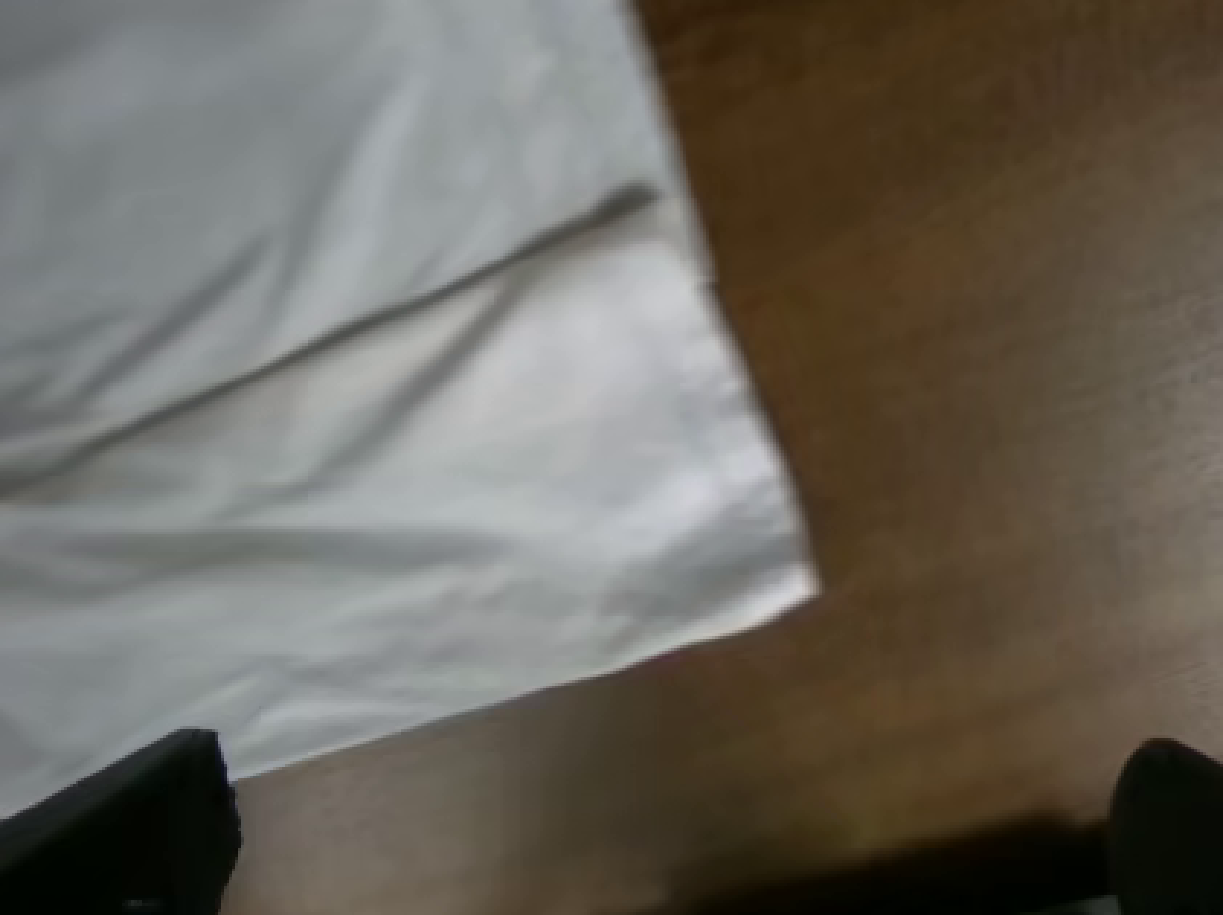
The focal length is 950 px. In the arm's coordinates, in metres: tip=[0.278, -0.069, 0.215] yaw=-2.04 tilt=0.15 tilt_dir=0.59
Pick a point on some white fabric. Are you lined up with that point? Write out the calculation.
White fabric: at (251, 460)
Where the gripper would land: (767, 304)
Offset right in the image ≈ -0.192 m
Offset up in the image ≈ -0.066 m
Image right, in the arm's axes = (cos(yaw), sin(yaw)) = (cos(-2.04), sin(-2.04)) = (-0.452, -0.892)
Image up, in the arm's axes = (-sin(yaw), cos(yaw)) = (0.892, -0.452)
Move = offset right · image right + offset up · image up = -0.192 · (-0.452, -0.892) + (-0.066) · (0.892, -0.452) = (0.028, 0.201) m
New position = tip + move = (0.278, -0.069) + (0.028, 0.201) = (0.306, 0.132) m
Distance to move = √(0.028² + 0.201²) = 0.203 m
Lined up (within 0.02 m)? 0.203 ≥ 0.02, so no
